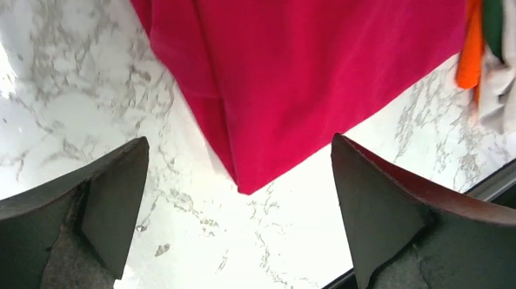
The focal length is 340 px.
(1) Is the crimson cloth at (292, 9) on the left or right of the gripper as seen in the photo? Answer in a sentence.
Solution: I'm going with right.
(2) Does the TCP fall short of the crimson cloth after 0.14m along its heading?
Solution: nope
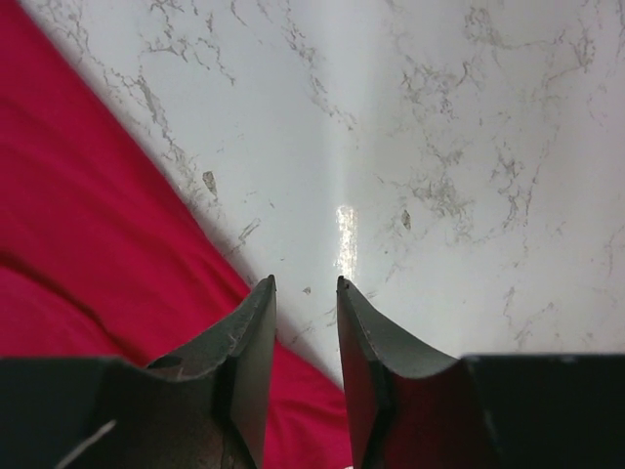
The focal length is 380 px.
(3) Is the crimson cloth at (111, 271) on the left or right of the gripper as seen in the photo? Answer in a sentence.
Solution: I'm going with left.
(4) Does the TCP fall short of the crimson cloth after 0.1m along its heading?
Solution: nope
